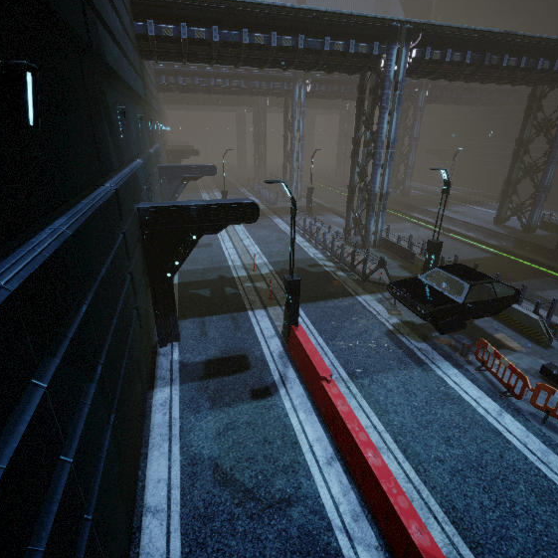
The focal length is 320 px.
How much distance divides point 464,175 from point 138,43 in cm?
4473

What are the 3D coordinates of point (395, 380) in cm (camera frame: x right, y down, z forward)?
(356, 308, 994)

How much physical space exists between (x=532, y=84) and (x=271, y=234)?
2026cm

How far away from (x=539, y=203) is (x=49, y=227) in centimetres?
2973

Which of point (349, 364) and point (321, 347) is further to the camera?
point (321, 347)

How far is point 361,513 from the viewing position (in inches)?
260

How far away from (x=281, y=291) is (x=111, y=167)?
9354 mm

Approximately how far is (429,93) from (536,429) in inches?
1383

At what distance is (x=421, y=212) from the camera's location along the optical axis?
32.1 m

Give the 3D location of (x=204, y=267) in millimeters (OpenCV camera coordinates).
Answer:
(-4146, -711, 17625)

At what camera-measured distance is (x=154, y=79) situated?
2566 cm

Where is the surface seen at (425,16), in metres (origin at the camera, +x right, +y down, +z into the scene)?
(25.35, -45.64, 53.26)

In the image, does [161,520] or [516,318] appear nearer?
[161,520]

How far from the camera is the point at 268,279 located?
16.3 meters

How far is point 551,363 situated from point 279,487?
9270 millimetres

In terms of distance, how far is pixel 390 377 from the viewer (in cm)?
1005

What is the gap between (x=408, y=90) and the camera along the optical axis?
32.1 metres

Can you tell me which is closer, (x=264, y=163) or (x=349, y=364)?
(x=349, y=364)

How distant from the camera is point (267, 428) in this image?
8314 millimetres

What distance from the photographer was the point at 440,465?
295 inches

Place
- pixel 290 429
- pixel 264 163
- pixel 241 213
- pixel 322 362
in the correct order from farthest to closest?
1. pixel 264 163
2. pixel 241 213
3. pixel 322 362
4. pixel 290 429

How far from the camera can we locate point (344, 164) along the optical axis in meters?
49.2

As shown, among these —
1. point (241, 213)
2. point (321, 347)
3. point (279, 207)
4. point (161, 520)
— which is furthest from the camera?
point (279, 207)
